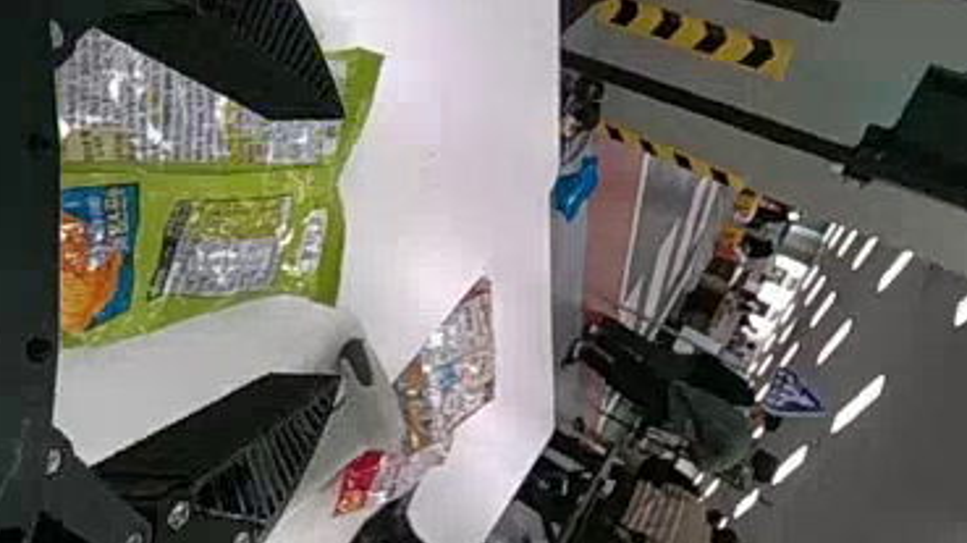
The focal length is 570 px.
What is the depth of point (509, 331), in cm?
98.3
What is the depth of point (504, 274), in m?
0.857
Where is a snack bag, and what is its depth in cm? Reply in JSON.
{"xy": [182, 242], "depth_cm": 29.1}
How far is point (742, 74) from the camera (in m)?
2.299
